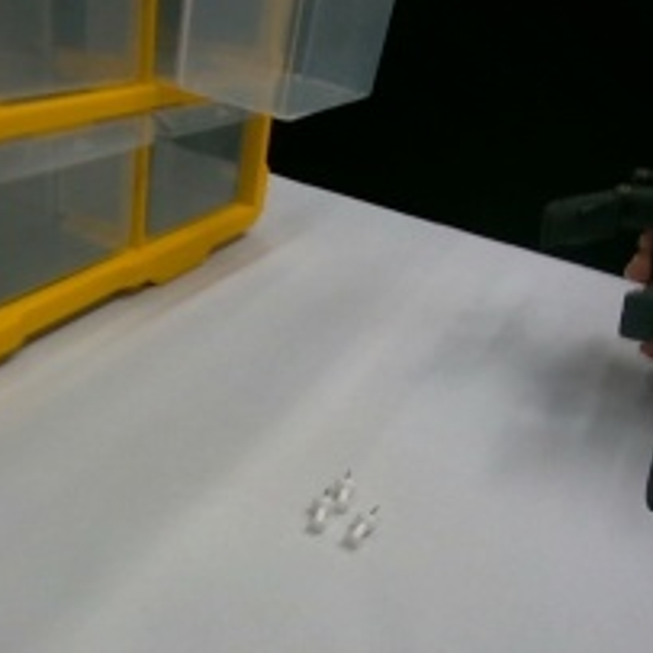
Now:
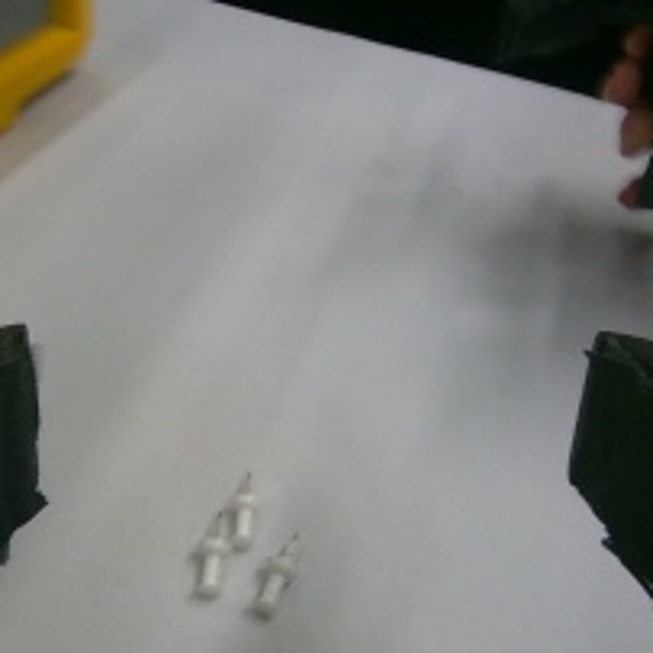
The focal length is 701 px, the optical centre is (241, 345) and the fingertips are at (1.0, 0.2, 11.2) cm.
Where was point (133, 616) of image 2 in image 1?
[267, 532]
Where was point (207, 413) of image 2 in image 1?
[325, 437]
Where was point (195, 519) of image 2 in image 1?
[312, 491]
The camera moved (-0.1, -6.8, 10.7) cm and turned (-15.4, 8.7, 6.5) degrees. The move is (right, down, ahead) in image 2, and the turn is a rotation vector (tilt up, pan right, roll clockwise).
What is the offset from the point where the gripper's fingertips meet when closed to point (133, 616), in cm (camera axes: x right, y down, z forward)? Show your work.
In image 1: (267, 532)
Lens distortion: small
Corrected for the turn = (267, 532) rotated by (15.4, -8.7, -6.5) degrees = (171, 342)
Parallax in y = 342 - 616 = -274 px
Pixels from centre = 342 - 345 = -3 px
Depth = (focal length · move down - pixels from centre · move ahead) / parallax = (701 · (-6.8) - (-3) · 10.7) / (-274) = (-4766.8 - (-32.1)) / (-274) = -4734.7 / (-274) = 17.3 cm
Right of the camera = (x - centre x) · depth / focal length = (133 - 241) · 17.3 / 701 = -2.7 cm
Down from the camera = (y - centre y) · depth / focal length = (616 - 345) · 17.3 / 701 = 6.7 cm
From the fingertips = (right, down, depth) - fingertips = (-2.7, 6.7, 17.3) - (1.0, 0.2, 11.2) = (-3.7, 6.5, 6.1) cm
Would closing now pinch that exact spot? no
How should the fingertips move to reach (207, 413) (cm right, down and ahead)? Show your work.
In image 1: (325, 437)
Lens distortion: small
Corrected for the turn = (325, 437) rotated by (15.4, -8.7, -6.5) degrees = (217, 243)
Parallax in y = 243 - 413 = -170 px
Pixels from centre = 243 - 345 = -102 px
Depth = (focal length · move down - pixels from centre · move ahead) / parallax = (701 · (-6.8) - (-102) · 10.7) / (-170) = (-4766.8 - (-1091.4)) / (-170) = -3675.4 / (-170) = 21.6 cm
Right of the camera = (x - centre x) · depth / focal length = (207 - 241) · 21.6 / 701 = -1.0 cm
Down from the camera = (y - centre y) · depth / focal length = (413 - 345) · 21.6 / 701 = 2.1 cm
From the fingertips = (right, down, depth) - fingertips = (-1.0, 2.1, 21.6) - (1.0, 0.2, 11.2) = (-2.0, 1.9, 10.4) cm
Would closing now pinch that exact spot? no
